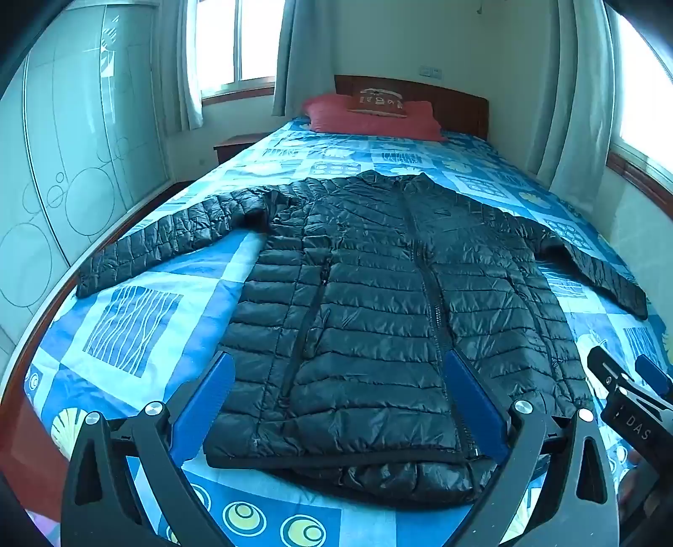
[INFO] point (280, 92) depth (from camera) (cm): 142.0
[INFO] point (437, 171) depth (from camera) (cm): 78.9
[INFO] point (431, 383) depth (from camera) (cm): 22.2
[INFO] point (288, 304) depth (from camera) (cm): 30.3
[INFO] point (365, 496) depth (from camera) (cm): 14.6
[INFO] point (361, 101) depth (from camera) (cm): 125.8
